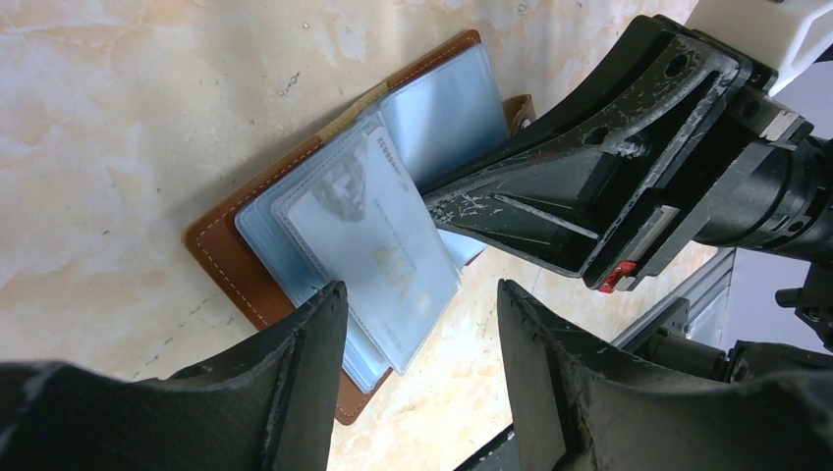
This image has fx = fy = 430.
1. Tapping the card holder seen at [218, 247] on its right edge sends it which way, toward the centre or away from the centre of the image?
Away from the centre
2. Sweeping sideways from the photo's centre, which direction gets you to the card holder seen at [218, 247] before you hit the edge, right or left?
Left
